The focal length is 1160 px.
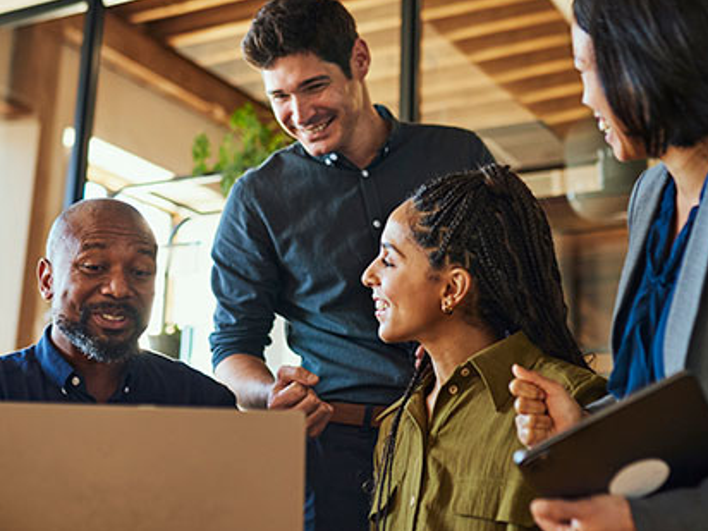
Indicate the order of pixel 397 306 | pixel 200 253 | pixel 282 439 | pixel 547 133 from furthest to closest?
pixel 200 253, pixel 547 133, pixel 397 306, pixel 282 439

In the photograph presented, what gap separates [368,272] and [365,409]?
335 mm

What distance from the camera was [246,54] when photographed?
2429mm

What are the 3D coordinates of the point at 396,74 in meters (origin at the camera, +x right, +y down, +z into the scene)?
(0.13, -0.57, 3.44)

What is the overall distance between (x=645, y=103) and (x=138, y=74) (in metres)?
3.11

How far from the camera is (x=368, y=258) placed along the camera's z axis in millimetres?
2288

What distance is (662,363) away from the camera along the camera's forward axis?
4.31 feet

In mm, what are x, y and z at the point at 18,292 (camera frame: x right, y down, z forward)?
(-1201, 96, 4244)

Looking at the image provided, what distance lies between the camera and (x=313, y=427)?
182 centimetres

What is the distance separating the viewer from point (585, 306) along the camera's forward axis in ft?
9.66

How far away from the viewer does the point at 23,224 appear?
4.30 metres

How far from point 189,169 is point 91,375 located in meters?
1.82

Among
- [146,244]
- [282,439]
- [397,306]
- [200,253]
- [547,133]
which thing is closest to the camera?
[282,439]

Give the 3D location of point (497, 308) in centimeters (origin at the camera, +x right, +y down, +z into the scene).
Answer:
(23, 7, 187)

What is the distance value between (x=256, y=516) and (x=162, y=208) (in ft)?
8.95

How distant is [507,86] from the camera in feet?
10.5

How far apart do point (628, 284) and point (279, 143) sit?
2.55 meters

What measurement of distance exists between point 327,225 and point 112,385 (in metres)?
0.51

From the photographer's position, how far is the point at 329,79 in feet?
7.75

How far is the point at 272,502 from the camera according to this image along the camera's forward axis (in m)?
1.19

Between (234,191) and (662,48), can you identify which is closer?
(662,48)

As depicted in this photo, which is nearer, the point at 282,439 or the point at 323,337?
the point at 282,439
